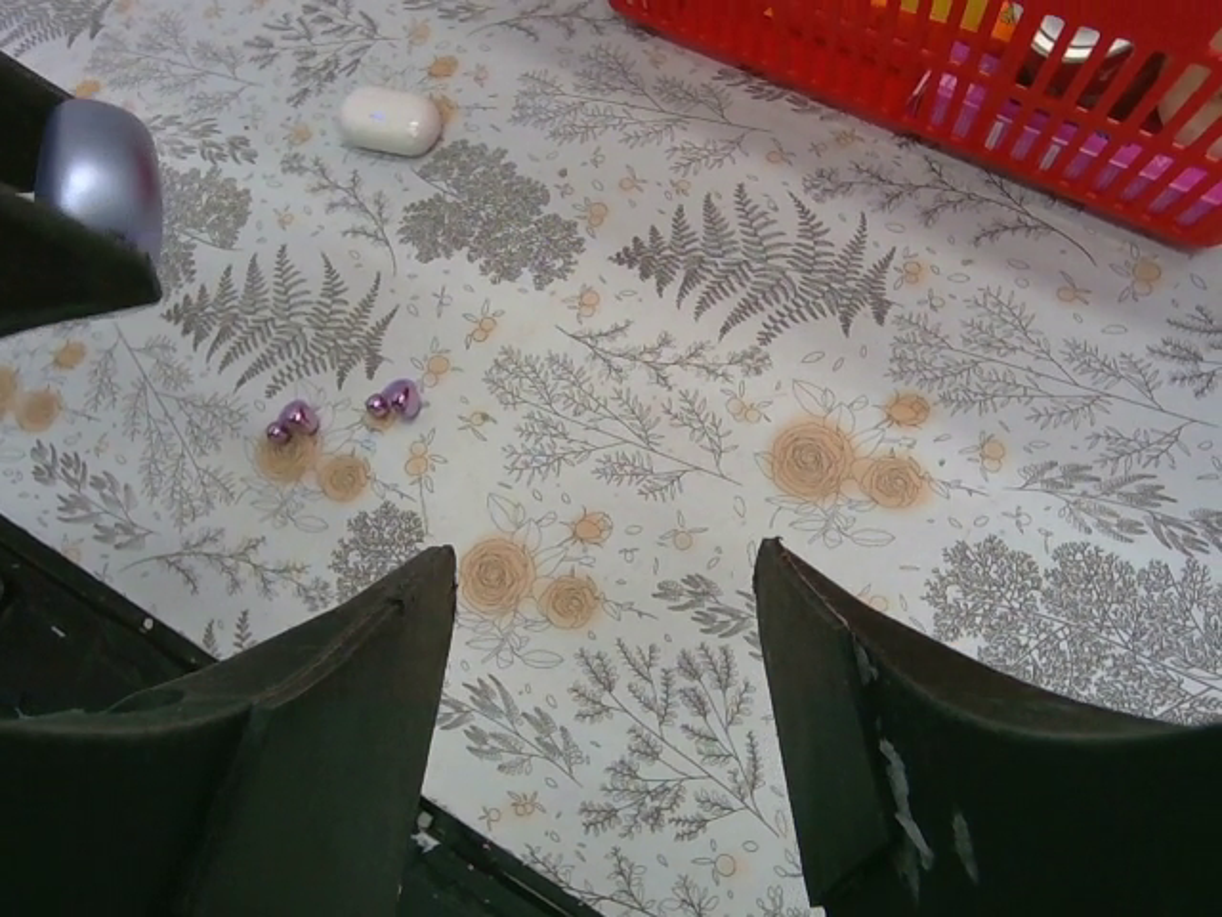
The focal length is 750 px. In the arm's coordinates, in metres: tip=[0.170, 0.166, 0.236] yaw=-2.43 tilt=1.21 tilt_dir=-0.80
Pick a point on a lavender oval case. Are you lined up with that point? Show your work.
Lavender oval case: at (100, 172)
Spot straight below the gripper: (681, 657)
Error right in the picture ≈ -0.122 m
Error up in the picture ≈ 0.095 m
Picture right, in the arm's axes = (cos(yaw), sin(yaw)) = (cos(-2.43), sin(-2.43)) = (-0.757, -0.653)
Picture up, in the arm's axes = (-sin(yaw), cos(yaw)) = (0.653, -0.757)
Move = error right × picture right + error up × picture up = -0.122 × (-0.757, -0.653) + 0.095 × (0.653, -0.757) = (0.154, 0.008) m
Goal = tip + move = (0.170, 0.166) + (0.154, 0.008) = (0.324, 0.174) m
Length of the move = √(0.154² + 0.008²) = 0.154 m
Lined up (within 0.02 m)? 0.154 ≥ 0.02, so no
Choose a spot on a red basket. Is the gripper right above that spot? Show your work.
Red basket: at (1062, 115)
Spot straight below the gripper: (681, 657)
Error right in the picture ≈ 0.192 m
Error up in the picture ≈ 0.243 m
Picture right, in the arm's axes = (cos(yaw), sin(yaw)) = (cos(-2.43), sin(-2.43)) = (-0.757, -0.653)
Picture up, in the arm's axes = (-sin(yaw), cos(yaw)) = (0.653, -0.757)
Move = error right × picture right + error up × picture up = 0.192 × (-0.757, -0.653) + 0.243 × (0.653, -0.757) = (0.013, -0.309) m
Goal = tip + move = (0.170, 0.166) + (0.013, -0.309) = (0.183, -0.143) m
Length of the move = √(0.013² + (-0.309)²) = 0.309 m
Lined up (within 0.02 m)? 0.309 ≥ 0.02, so no
